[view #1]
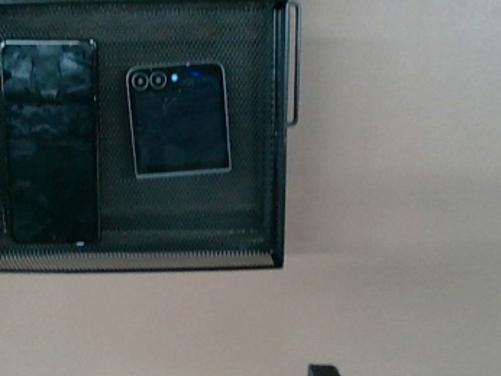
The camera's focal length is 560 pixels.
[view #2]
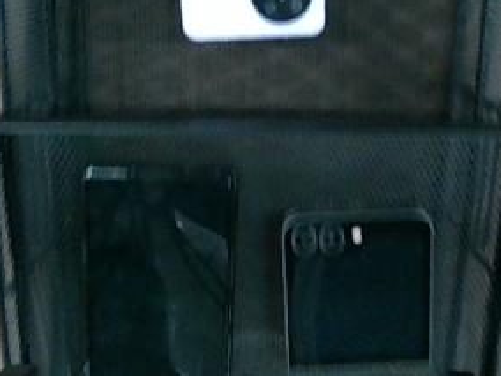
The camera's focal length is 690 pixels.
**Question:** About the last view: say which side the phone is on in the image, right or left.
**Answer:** right

